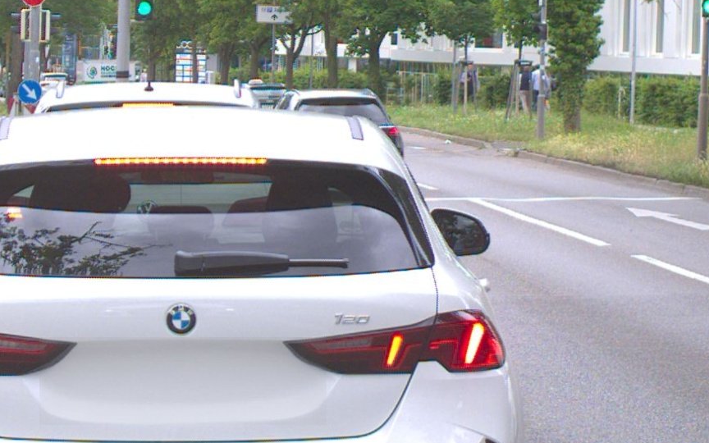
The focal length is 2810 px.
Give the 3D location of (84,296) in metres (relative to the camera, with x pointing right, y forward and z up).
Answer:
(-0.66, 6.80, -0.18)

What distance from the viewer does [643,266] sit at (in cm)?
2482

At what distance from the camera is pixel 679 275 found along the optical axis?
23.8 m

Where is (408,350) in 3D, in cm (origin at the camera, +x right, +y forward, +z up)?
(13, 687, -31)

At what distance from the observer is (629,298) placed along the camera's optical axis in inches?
826

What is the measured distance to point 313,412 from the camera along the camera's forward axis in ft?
22.4

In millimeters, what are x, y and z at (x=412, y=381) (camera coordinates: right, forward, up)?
(142, 7005, -395)

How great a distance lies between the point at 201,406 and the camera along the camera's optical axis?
6795mm

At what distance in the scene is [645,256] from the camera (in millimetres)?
26053

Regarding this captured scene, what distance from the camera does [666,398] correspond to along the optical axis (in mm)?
14357

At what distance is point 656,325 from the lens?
61.6ft

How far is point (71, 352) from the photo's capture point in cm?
680
